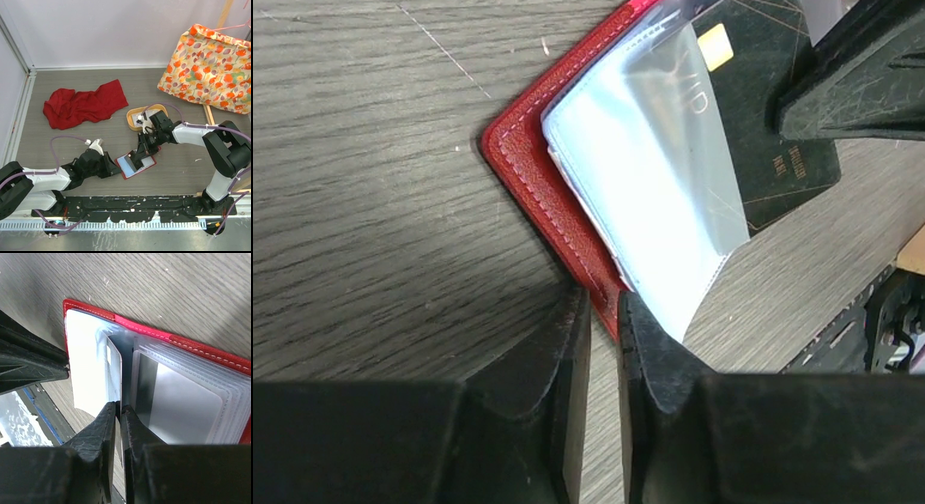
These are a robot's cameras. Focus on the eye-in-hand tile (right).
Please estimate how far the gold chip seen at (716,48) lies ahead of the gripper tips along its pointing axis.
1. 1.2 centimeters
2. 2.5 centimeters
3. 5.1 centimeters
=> 3
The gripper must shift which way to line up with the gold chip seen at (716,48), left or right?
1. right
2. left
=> 1
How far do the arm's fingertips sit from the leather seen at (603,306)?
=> 0.4 centimeters
